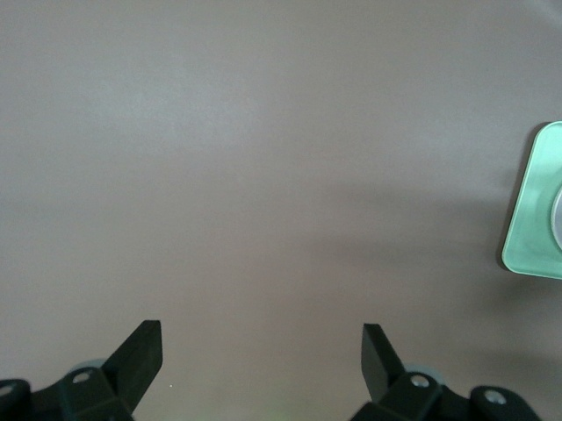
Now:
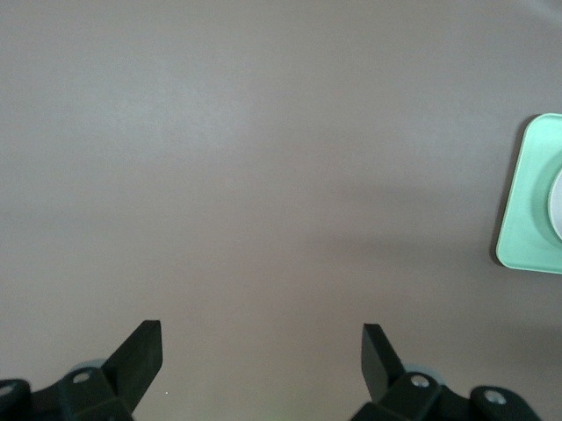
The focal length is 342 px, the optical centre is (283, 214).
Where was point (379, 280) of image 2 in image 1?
[386, 280]
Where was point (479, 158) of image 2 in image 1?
[489, 163]
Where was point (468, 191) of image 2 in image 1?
[477, 195]
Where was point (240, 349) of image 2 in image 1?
[245, 344]
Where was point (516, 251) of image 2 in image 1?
[522, 256]
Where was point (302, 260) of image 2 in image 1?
[310, 258]
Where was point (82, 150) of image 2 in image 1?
[95, 142]
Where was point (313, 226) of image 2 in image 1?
[322, 225]
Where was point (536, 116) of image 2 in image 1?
[548, 123]
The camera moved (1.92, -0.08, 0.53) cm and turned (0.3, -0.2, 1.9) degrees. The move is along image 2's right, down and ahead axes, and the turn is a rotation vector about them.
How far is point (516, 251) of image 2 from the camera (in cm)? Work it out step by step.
Match in image 1: (522, 256)
Lens distortion: small
Corrected for the turn = (522, 256) rotated by (-0.3, 0.2, -1.9) degrees = (525, 250)
Parallax in x = 525 − 516 = 9 px, too small to triangulate
Estimated depth ≈ 59.1 cm
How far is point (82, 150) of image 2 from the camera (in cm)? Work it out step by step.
Match in image 1: (95, 142)
Lens distortion: small
Corrected for the turn = (95, 142) rotated by (-0.3, 0.2, -1.9) degrees = (95, 150)
Parallax in x = 95 − 82 = 13 px
Pixels from centre = 95 − 283 = -188 px
Depth = (focal length × move right − pixels from centre × move ahead) ÷ parallax = (342 × 1.92 − (-188) × 0.53) ÷ 13 = (656.64 − (-99.64)) ÷ 13 = 756.28 ÷ 13 = 58.2 cm
